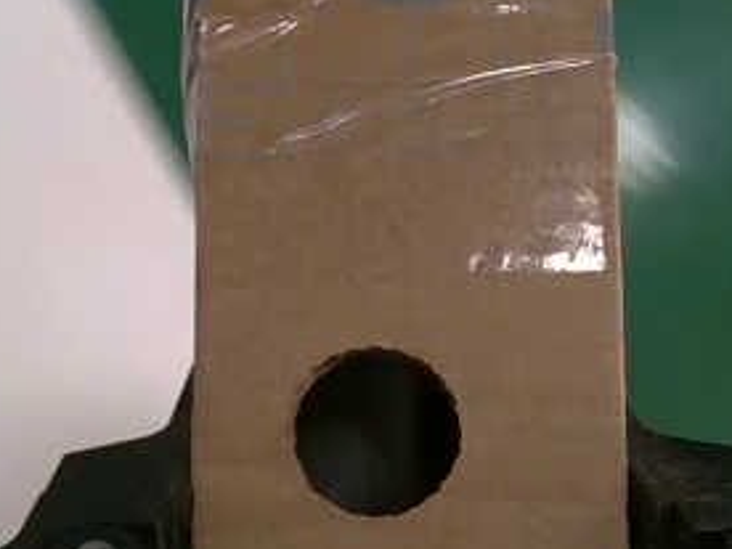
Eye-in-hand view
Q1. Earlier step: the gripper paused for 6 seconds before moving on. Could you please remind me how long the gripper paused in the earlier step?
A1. 6 seconds

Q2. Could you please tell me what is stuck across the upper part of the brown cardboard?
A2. Clear, shiny tape

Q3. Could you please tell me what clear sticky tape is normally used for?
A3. Sealing or sticking things together

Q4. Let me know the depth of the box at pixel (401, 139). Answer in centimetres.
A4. 14.4 cm.

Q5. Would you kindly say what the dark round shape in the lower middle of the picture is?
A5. It is a round hole cut in the cardboard.

